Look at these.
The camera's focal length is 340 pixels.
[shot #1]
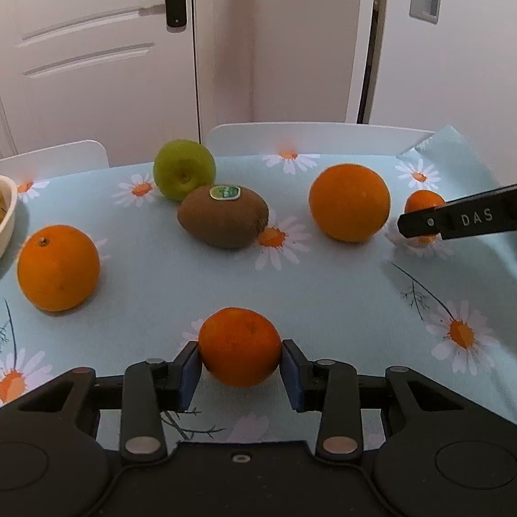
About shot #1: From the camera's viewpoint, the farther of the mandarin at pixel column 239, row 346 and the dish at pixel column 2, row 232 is the dish.
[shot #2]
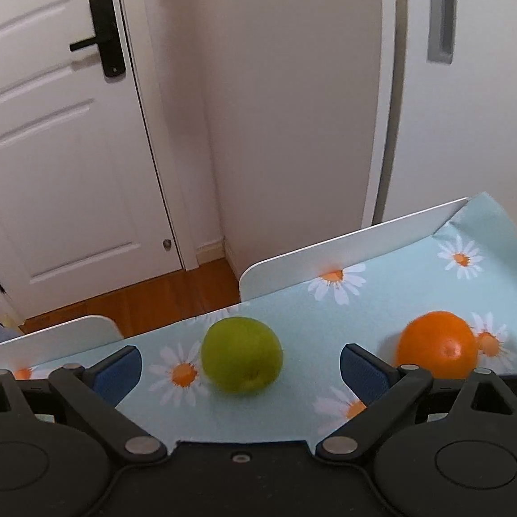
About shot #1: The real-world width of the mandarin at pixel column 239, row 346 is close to 3.4 cm.
